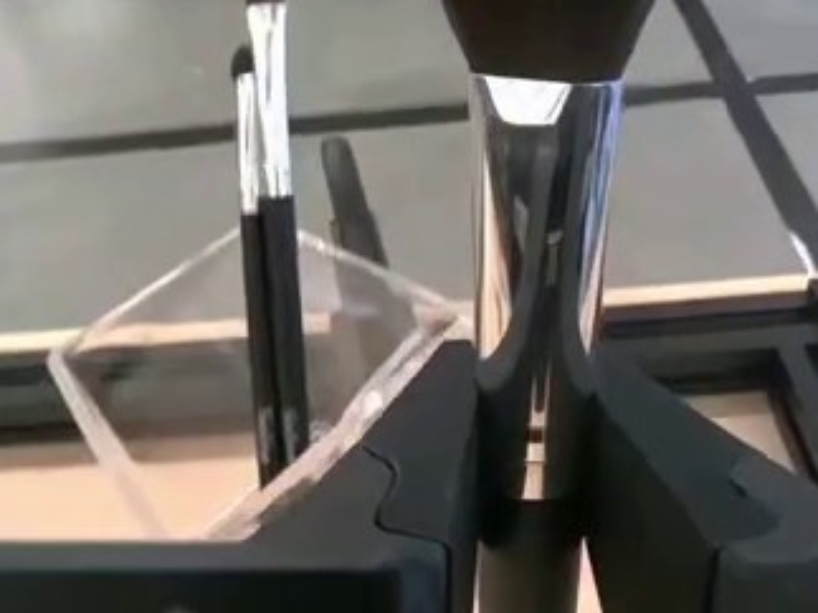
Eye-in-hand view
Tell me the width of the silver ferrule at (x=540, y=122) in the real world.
Close to 1.2 centimetres.
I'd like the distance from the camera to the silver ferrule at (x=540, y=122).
The camera is 7.8 centimetres from the silver ferrule at (x=540, y=122).
